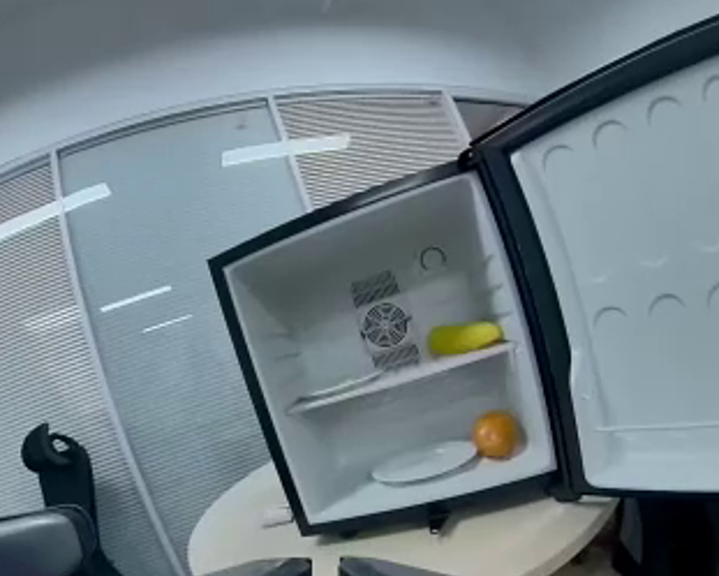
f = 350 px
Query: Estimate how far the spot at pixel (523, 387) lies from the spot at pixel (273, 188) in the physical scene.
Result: Approx. 59.0 inches.
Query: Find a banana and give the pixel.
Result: (461, 338)
